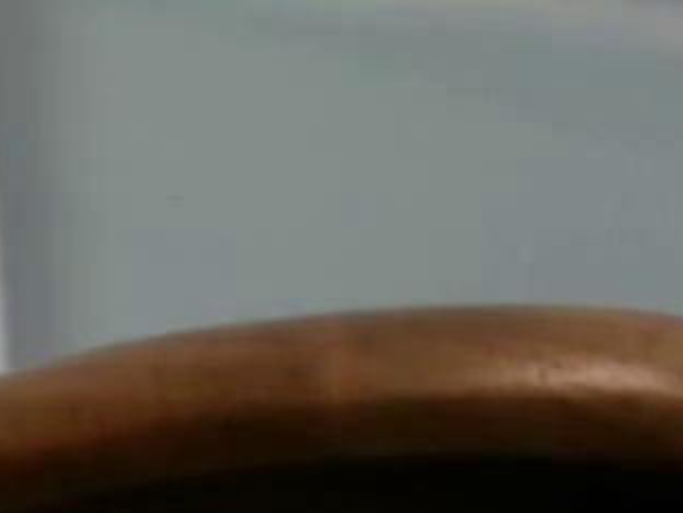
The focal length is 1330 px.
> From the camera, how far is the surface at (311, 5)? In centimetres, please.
52.3
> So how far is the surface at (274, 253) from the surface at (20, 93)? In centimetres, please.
14.4
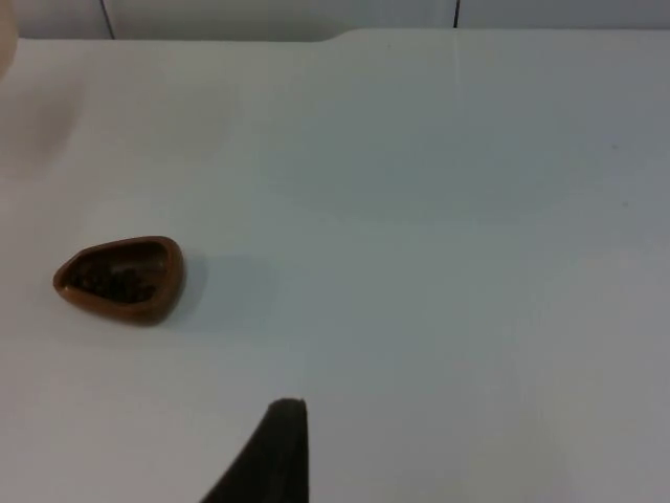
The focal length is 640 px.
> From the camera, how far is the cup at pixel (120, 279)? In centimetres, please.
48.8
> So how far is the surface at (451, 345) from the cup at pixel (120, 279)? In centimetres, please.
25.2
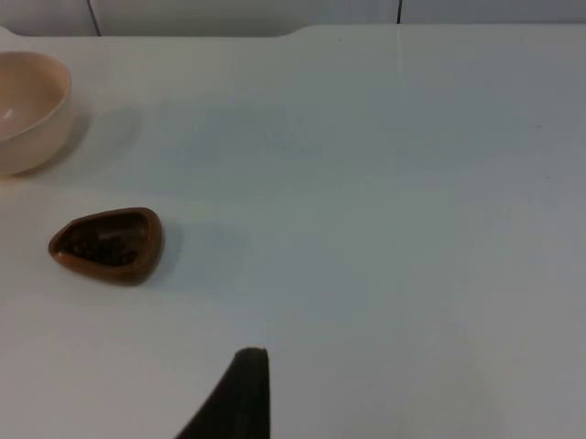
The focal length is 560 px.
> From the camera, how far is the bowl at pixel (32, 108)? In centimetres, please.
61.0
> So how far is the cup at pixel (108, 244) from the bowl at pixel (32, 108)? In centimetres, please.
22.8
